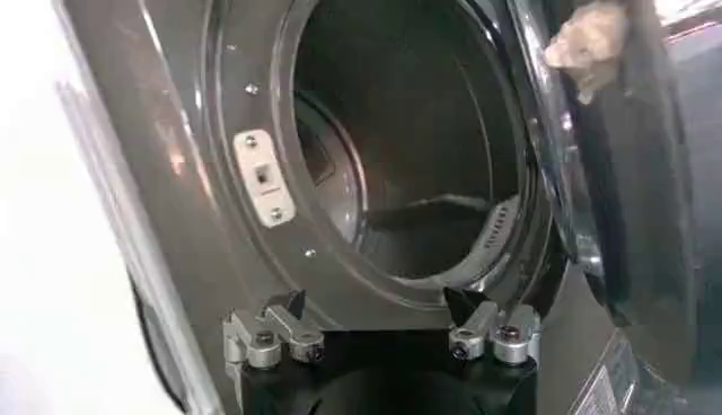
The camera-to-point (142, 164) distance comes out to twenty-seven centimetres.
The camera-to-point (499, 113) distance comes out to sixty-seven centimetres.
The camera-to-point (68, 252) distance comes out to seventy-eight centimetres.
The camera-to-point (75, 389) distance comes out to seventy-six centimetres.
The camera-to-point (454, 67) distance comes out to seventy-one centimetres.
